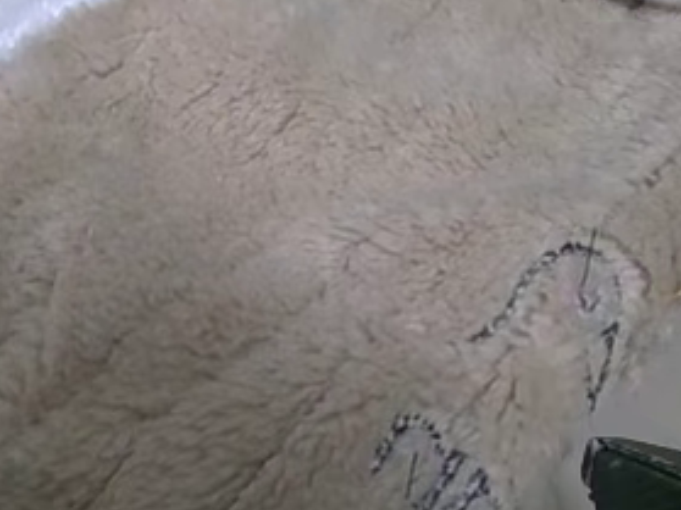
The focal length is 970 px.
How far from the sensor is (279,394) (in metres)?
0.10

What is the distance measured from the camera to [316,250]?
11.8 centimetres

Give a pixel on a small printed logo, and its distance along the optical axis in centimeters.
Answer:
[452,484], 9.7 centimeters

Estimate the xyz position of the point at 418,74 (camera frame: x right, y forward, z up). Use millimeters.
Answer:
(11, 147, 26)

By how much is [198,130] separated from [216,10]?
0.03 m

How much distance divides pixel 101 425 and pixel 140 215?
3.0cm

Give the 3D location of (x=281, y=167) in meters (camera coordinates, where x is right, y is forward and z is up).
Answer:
(-0.008, 0.128, 0.011)

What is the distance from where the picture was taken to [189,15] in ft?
0.47

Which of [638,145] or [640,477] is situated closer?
[640,477]

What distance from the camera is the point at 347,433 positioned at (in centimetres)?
9.7

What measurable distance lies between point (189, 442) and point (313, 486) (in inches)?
0.53

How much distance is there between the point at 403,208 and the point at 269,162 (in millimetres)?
18

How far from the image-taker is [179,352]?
0.10 m

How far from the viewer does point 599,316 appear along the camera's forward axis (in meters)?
0.12

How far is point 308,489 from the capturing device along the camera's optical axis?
0.303ft

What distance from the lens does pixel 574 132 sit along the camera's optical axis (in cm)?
14.4

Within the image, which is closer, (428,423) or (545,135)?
(428,423)

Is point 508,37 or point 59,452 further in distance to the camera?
point 508,37
